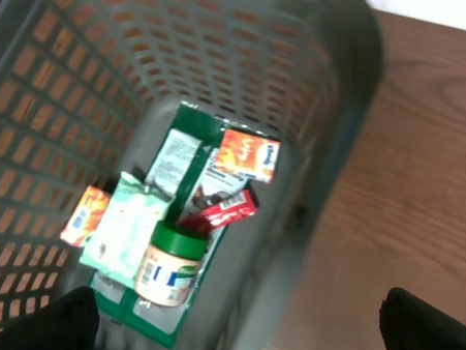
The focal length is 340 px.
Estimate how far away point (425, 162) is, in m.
0.466
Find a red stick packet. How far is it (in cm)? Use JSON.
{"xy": [237, 207], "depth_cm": 43.1}
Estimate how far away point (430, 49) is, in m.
0.496
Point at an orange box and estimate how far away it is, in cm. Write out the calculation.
Position in the image: (246, 158)
Edge pixels: (220, 148), (276, 163)
Apparent span = √((276 - 220)² + (163 - 148)²) = 58 px
Actual span ≈ 7.5 cm
Depth = focal length · actual span / apparent span = 340 · 7.5 / 58 = 44.0 cm
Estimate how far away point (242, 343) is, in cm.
19.3
